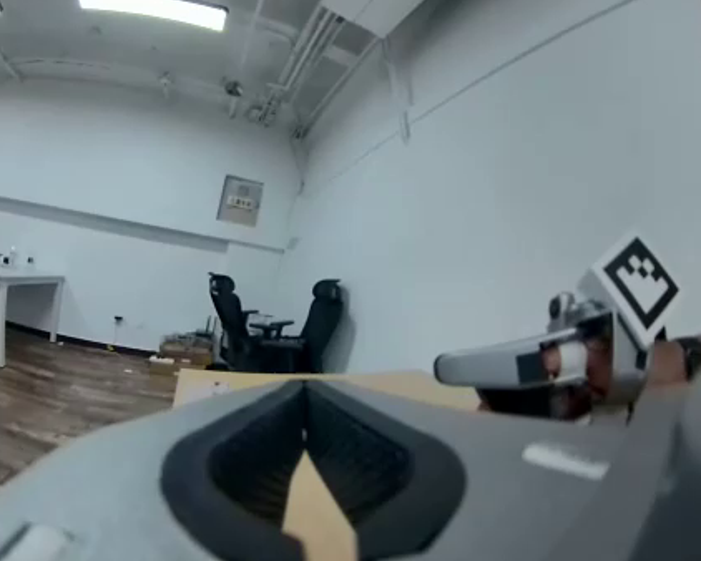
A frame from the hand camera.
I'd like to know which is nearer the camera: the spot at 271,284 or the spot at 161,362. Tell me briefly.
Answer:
The closer one is the spot at 161,362.
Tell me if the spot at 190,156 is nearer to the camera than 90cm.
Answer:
Nope.
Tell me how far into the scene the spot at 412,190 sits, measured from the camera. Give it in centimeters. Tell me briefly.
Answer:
I'd say 137cm.
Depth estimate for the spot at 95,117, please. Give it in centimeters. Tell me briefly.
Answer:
148cm, roughly.
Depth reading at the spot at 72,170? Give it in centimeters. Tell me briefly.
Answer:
The camera is 144cm from the spot at 72,170.
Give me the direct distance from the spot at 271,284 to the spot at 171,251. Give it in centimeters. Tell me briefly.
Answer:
Roughly 117cm in a straight line.
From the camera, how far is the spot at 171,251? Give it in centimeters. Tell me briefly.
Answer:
The spot at 171,251 sits about 219cm away.
